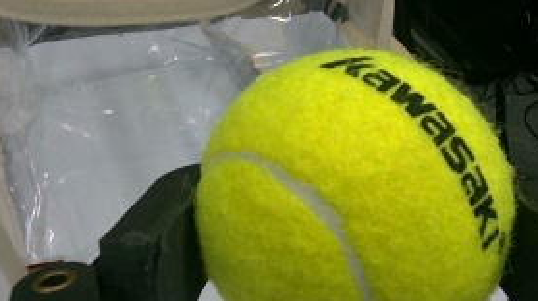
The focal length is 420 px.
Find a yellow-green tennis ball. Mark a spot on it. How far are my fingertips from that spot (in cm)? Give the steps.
Where the fingertips would meet: pixel (342, 191), depth ≈ 11.2 cm
Yellow-green tennis ball: pixel (357, 197), depth ≈ 6.6 cm
Forward = object depth − fingertip depth = 6.6 − 11.2 = -4.6 cm
Right of the fingertips ≈ -0.1 cm
Down from the fingertips ≈ -0.2 cm
Total distance = √(forward² + right² + down²) = √((-4.6)² + (-0.1)² + (-0.2)²) = 4.6 cm
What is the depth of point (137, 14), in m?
0.129
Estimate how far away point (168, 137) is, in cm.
36.3
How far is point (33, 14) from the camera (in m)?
0.119
